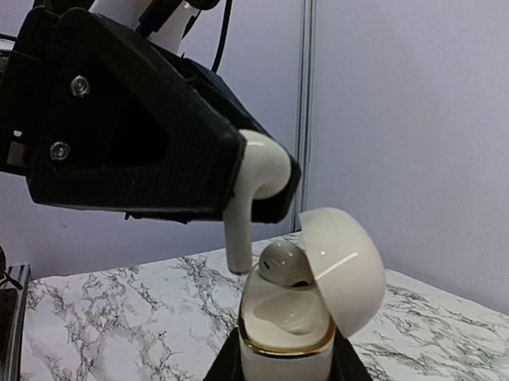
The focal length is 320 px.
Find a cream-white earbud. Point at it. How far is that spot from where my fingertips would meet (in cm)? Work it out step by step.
Where the fingertips would meet: pixel (286, 340), depth ~ 9.4 cm
Cream-white earbud: pixel (265, 171), depth ~ 6.8 cm
Ahead = object depth - fingertip depth = 6.8 - 9.4 = -2.6 cm
Right of the fingertips ~ -0.5 cm
Down from the fingertips ~ -5.3 cm
Straight-line distance = sqrt(ahead**2 + right**2 + down**2) = sqrt((-2.6)**2 + (-0.5)**2 + (-5.3)**2) = 5.9 cm
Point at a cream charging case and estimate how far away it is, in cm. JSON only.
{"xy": [287, 324], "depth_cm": 6.6}
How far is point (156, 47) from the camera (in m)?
0.115
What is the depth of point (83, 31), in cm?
8.2
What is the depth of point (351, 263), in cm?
7.4
